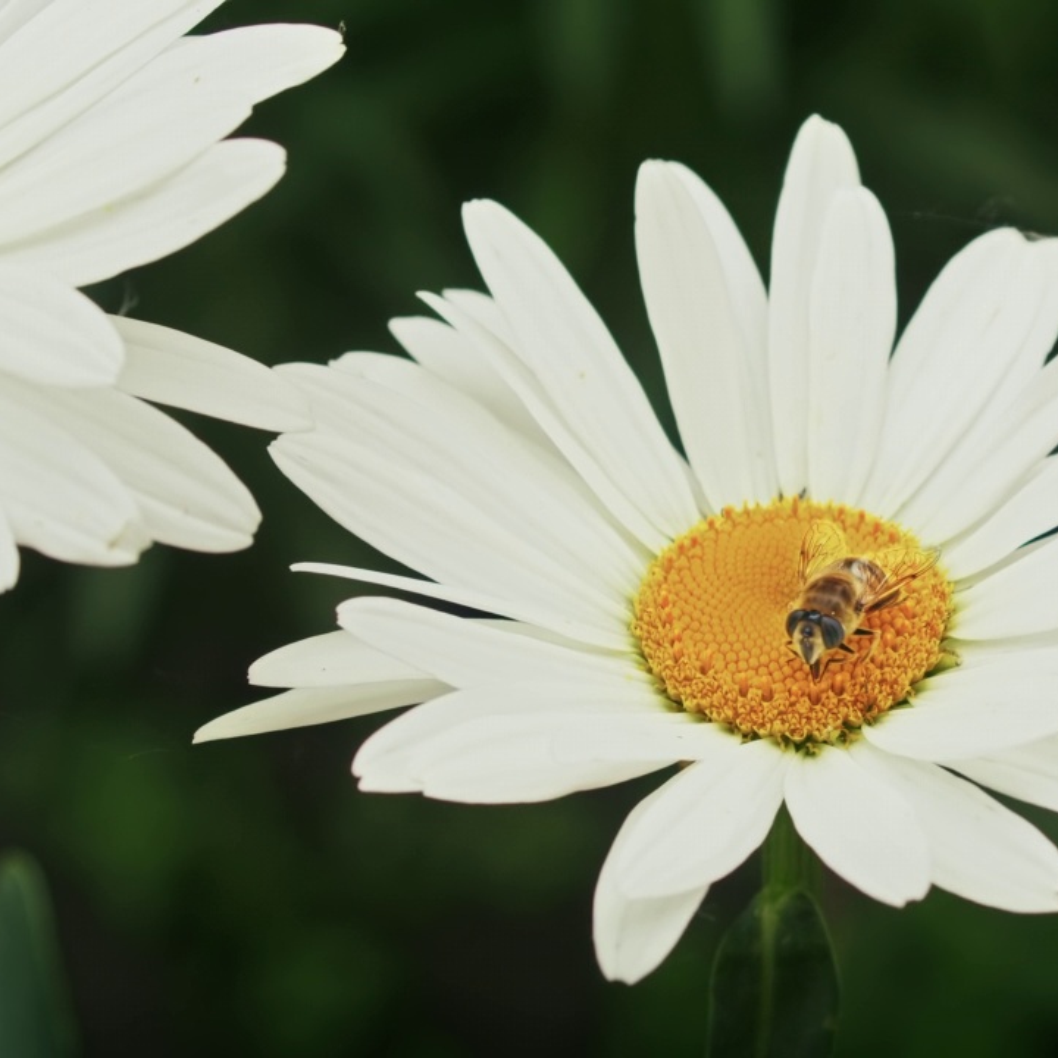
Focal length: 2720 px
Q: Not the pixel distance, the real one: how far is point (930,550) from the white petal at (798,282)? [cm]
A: 2.6 centimeters
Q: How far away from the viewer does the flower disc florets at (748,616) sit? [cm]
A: 23.4 centimeters
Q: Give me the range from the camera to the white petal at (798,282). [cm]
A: 23.9 centimeters
